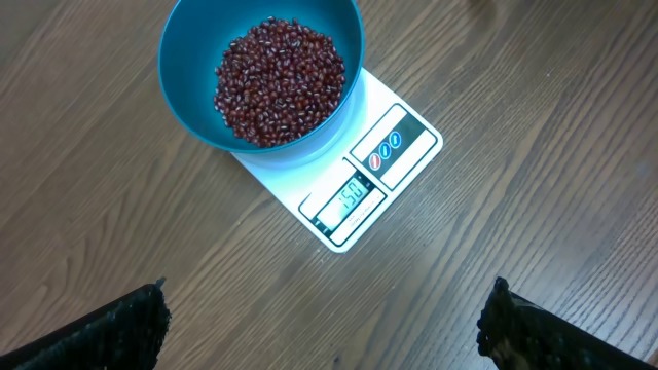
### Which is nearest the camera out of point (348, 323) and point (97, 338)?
Point (97, 338) is closer.

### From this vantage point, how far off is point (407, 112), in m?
I'd say 0.322 metres.

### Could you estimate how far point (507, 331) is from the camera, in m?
Its depth is about 0.086 metres.

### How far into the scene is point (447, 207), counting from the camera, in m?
Roughly 0.323 metres from the viewpoint.

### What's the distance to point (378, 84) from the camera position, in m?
Estimated at 0.328 metres.

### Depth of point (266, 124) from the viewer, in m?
Estimated at 0.305 metres.

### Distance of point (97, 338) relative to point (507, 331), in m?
Best guess: 0.096 metres.

